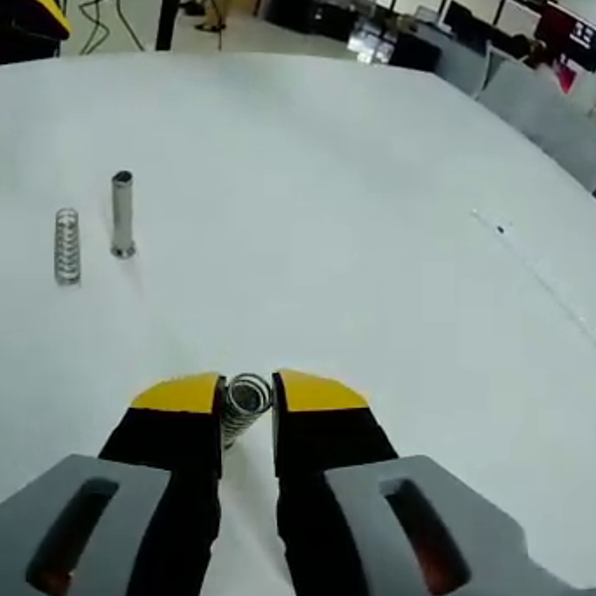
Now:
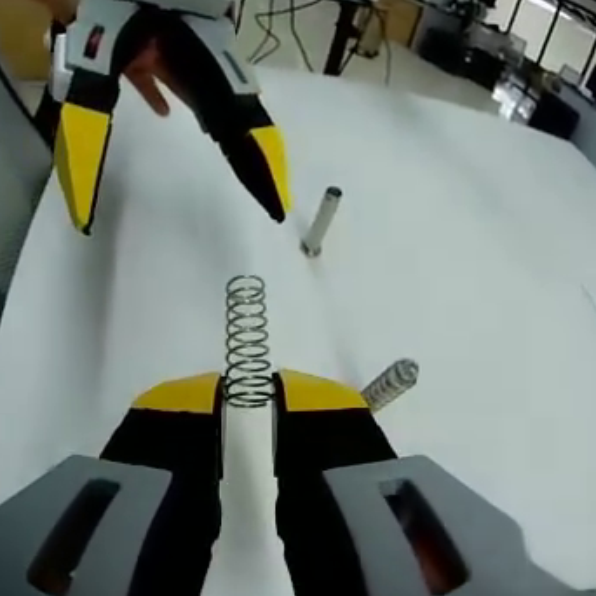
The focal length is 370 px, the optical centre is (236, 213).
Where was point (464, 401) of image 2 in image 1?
[357, 387]
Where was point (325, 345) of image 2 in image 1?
[157, 364]
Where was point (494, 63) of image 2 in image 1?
[345, 15]
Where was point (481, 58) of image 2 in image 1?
[332, 12]
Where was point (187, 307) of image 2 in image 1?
out of view
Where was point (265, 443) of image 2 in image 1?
hidden
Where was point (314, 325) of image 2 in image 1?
[140, 341]
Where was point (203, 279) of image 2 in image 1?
[6, 315]
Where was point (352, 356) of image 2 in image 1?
[195, 369]
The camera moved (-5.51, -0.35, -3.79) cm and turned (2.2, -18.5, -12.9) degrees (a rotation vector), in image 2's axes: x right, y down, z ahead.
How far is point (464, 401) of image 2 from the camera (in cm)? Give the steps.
Match in image 1: (357, 387)
Lens distortion: too large to triangulate
Depth ≈ 18.9 cm
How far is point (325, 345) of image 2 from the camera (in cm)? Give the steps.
Match in image 1: (157, 364)
Lens distortion: too large to triangulate
Depth ≈ 21.4 cm
